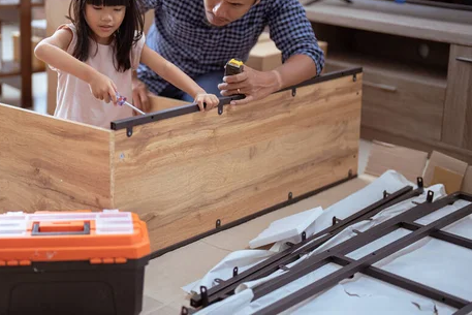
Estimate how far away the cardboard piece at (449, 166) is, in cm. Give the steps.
Opposite edges: (424, 168), (467, 168)
Physical size: about 14.3 cm
Size in pixels = 467 - 424 = 43 px
Focal length: about 760 px
Depth = focal length * physical size / size in pixels = 760 * 14.3 / 43 = 252.7 cm
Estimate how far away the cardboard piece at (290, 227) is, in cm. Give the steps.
Opposite edges: (249, 241), (318, 218)
Physical size: about 19.7 cm
Size in pixels = sqrt((318 - 249)^2 + (241 - 218)^2) = 73 px
Depth = focal length * physical size / size in pixels = 760 * 19.7 / 73 = 205.1 cm
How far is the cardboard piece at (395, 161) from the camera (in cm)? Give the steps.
Opposite edges: (367, 156), (424, 169)
Physical size: about 20.4 cm
Size in pixels = sqrt((424 - 367)^2 + (169 - 156)^2) = 58 px
Depth = focal length * physical size / size in pixels = 760 * 20.4 / 58 = 267.3 cm
